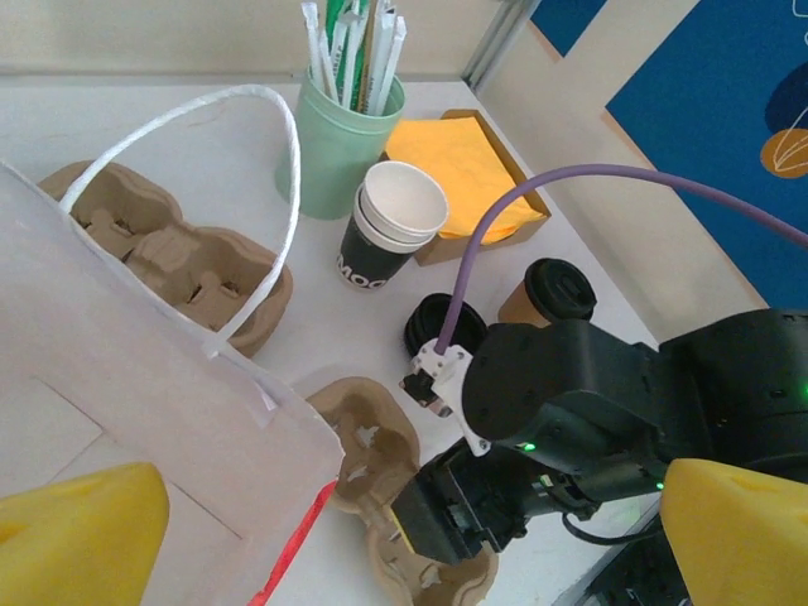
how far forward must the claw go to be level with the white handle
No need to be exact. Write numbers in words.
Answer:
nine centimetres
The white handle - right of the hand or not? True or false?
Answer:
false
